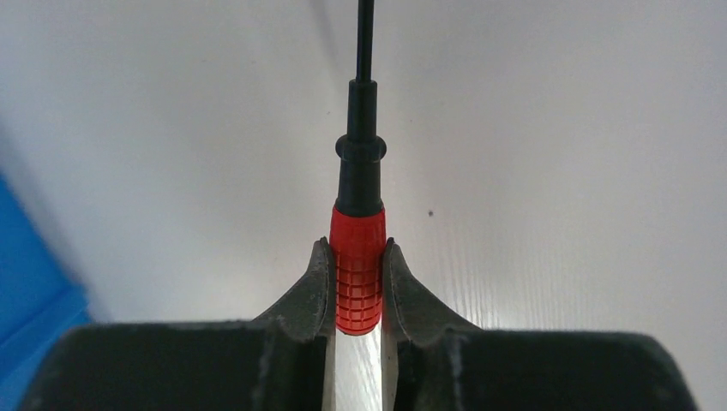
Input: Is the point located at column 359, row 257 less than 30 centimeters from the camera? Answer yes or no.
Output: Yes.
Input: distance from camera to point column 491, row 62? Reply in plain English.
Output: 18.2 centimeters from the camera.
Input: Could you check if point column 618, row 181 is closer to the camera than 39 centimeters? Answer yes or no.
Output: Yes.
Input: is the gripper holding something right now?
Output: yes, it has something pinched between its fingers.
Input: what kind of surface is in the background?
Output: it's a plain, pale whitish-grey surface.
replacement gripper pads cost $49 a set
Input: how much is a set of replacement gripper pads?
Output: a set costs $49.
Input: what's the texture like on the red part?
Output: a raised grid of small bumps
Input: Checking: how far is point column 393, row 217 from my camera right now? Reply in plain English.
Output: 21.8 centimeters.
